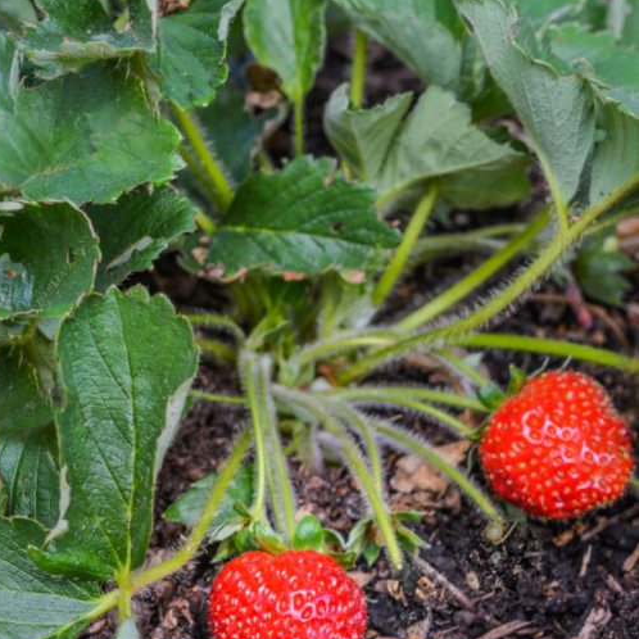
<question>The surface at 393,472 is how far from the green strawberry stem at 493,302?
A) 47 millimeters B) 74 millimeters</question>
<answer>A</answer>
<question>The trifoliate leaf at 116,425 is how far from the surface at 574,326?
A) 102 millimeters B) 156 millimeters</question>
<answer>B</answer>
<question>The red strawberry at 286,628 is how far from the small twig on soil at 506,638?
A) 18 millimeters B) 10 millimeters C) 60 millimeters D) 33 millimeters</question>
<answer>C</answer>
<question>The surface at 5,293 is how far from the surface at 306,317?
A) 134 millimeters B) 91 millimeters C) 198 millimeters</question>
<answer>B</answer>
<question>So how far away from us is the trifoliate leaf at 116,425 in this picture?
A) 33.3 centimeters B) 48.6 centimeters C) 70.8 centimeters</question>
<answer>A</answer>
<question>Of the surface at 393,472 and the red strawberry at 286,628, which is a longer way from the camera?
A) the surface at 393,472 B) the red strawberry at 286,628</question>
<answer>A</answer>
